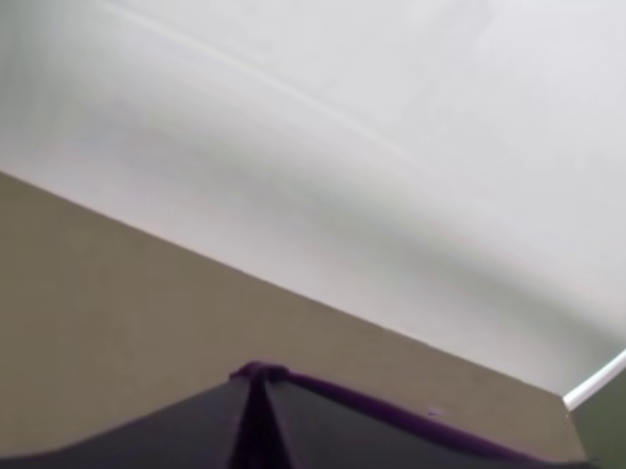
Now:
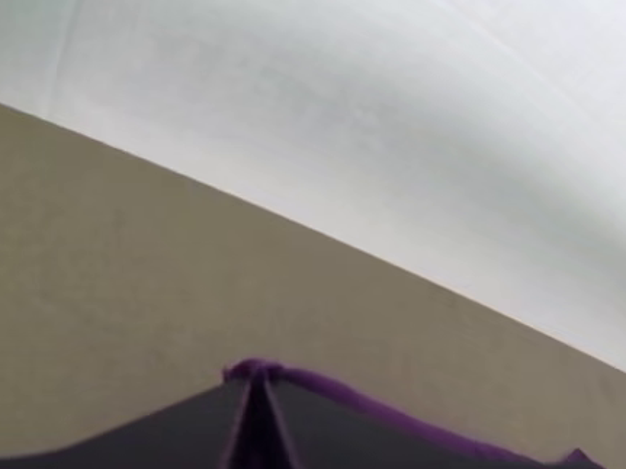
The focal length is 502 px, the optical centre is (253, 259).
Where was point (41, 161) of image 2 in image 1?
[49, 218]
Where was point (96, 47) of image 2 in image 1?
[83, 144]
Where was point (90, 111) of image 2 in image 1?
[76, 188]
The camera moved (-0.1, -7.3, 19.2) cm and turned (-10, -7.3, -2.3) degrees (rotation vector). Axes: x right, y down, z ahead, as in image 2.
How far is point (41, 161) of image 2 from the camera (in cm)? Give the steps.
In image 1: (49, 218)
Lens distortion: too large to triangulate
Depth by eye ~ 32.9 cm
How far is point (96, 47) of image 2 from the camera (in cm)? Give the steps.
In image 1: (83, 144)
Lens distortion: too large to triangulate
Depth by eye ~ 34.3 cm
